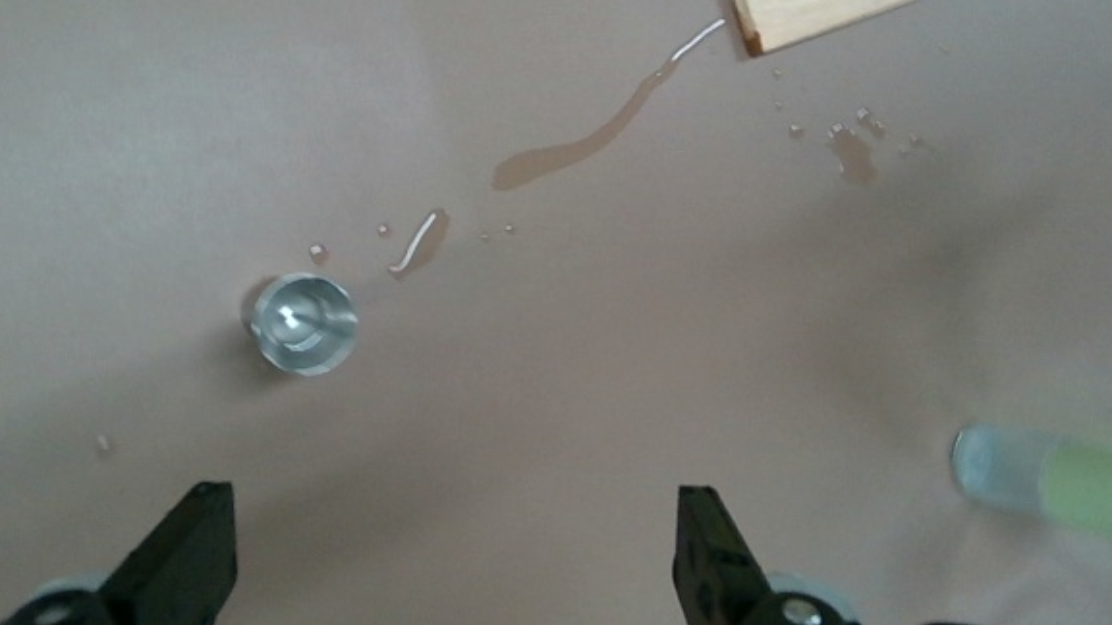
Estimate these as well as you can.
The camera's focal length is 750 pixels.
width check, the small metal cup vs 0.04m: is it wider
yep
Give me the depth of the green bottle.
The camera's distance to the green bottle comes out to 0.643m.
